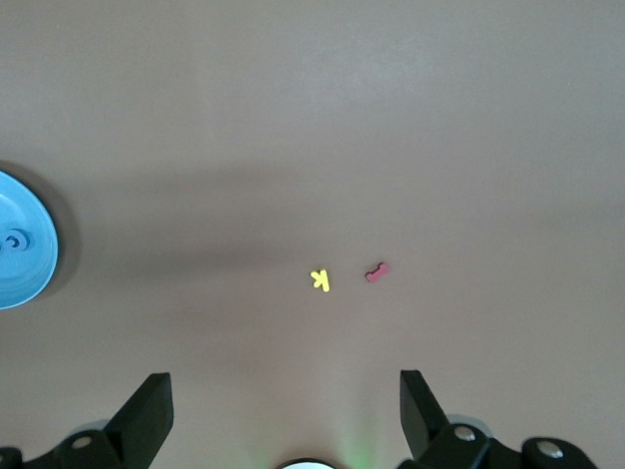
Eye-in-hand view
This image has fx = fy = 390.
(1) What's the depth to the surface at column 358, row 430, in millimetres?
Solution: ~647 mm
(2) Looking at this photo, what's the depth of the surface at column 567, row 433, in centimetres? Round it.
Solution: ~67 cm
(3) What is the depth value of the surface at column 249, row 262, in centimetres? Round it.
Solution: ~55 cm
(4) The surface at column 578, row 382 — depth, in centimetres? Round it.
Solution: ~64 cm
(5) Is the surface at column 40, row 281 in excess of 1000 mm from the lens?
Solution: no
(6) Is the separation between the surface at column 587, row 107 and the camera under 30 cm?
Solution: no
